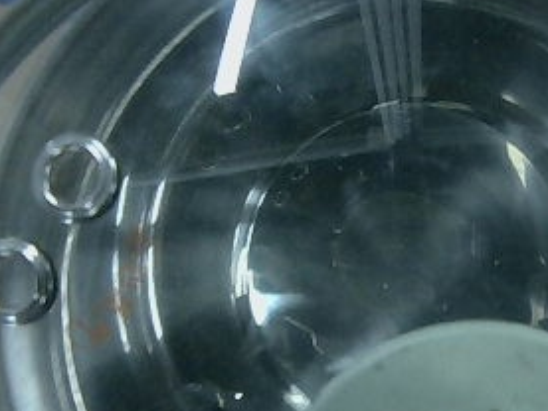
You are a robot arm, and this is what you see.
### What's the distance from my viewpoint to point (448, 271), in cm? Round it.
28 cm

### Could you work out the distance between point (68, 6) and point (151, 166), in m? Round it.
0.06 m

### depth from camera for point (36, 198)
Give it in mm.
212 mm

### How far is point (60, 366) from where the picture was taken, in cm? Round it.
23 cm

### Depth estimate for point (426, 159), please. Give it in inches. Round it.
11 in

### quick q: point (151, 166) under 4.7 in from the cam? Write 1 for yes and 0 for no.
0

